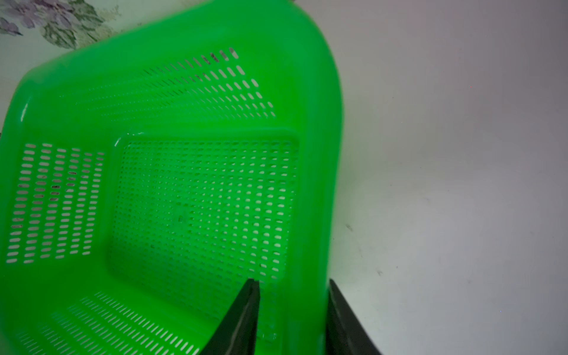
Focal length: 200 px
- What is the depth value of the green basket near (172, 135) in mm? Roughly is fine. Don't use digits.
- Two hundred forty millimetres
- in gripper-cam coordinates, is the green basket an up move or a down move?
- Up
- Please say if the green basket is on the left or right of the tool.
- Left
